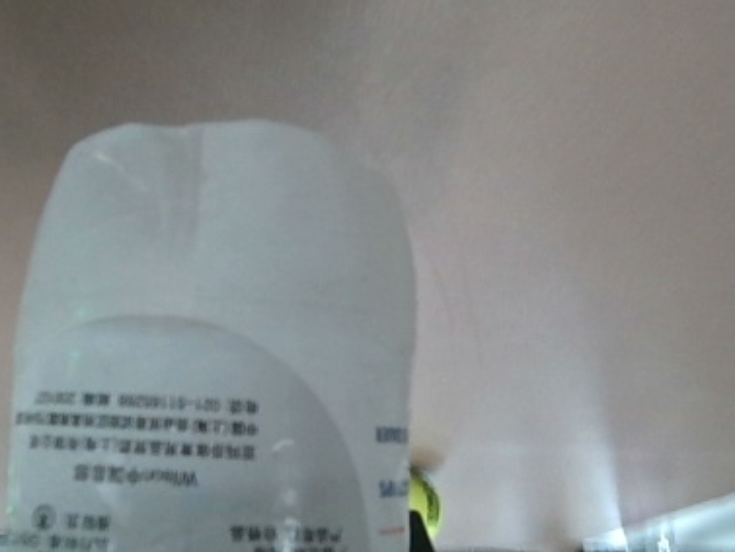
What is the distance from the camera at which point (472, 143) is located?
235 millimetres

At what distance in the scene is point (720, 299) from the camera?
346mm

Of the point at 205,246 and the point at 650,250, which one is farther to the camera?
the point at 650,250

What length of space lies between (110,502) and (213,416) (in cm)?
1.9

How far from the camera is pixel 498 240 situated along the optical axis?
0.293 meters

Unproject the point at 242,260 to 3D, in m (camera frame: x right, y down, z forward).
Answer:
(-0.020, -0.002, 0.120)

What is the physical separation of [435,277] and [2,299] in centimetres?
19.9

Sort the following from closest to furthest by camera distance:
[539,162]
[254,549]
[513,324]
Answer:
1. [254,549]
2. [539,162]
3. [513,324]

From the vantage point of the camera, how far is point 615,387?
18.29 inches

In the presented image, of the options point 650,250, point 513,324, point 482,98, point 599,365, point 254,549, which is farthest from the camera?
point 599,365

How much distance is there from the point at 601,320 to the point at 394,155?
0.563ft

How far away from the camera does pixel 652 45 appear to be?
0.197 metres

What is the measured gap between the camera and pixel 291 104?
0.216 meters

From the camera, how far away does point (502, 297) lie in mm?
341

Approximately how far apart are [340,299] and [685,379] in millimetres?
375

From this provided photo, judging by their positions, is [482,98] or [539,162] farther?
[539,162]

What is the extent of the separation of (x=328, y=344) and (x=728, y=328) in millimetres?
310

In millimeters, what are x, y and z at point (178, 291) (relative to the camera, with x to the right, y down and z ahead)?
(-30, 2, 117)

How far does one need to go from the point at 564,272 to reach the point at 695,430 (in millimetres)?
307

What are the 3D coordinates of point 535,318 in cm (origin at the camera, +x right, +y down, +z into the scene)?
(7.7, 2.0, 36.3)

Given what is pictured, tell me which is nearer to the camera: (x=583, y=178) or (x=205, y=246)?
(x=205, y=246)

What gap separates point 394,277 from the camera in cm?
13.7

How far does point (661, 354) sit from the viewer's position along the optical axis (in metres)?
0.410
